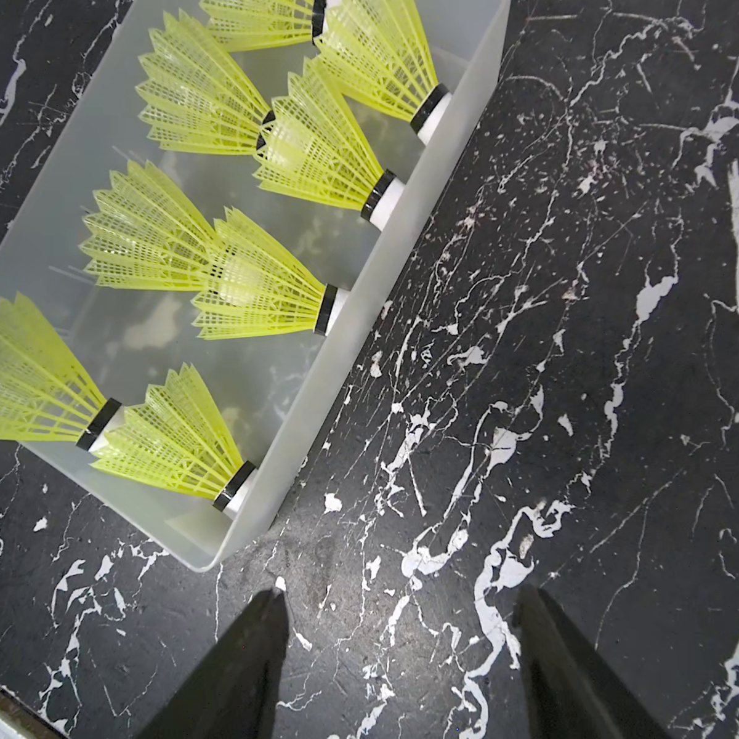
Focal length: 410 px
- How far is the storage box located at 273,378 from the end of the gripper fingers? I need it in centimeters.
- Looks like 17.1 centimeters.
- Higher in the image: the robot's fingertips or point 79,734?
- The robot's fingertips are higher in the image.
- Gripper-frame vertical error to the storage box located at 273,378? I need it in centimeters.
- The gripper's vertical error to the storage box located at 273,378, expressed in its own frame, is 2.1 centimeters down.
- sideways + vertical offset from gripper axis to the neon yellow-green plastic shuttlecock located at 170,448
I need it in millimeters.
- Move the gripper 110 millimeters left and 27 millimeters down.
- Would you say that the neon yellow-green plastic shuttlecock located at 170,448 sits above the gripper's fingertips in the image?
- Yes.
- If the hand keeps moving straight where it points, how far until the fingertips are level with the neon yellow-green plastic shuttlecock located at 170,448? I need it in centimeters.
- 9.6 centimeters along the approach axis.
